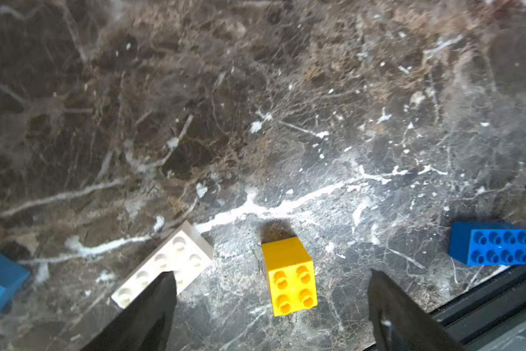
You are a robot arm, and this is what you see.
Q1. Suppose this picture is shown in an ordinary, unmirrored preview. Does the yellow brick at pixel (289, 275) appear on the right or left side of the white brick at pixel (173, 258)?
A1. right

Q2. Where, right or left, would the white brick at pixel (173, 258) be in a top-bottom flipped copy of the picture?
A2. left

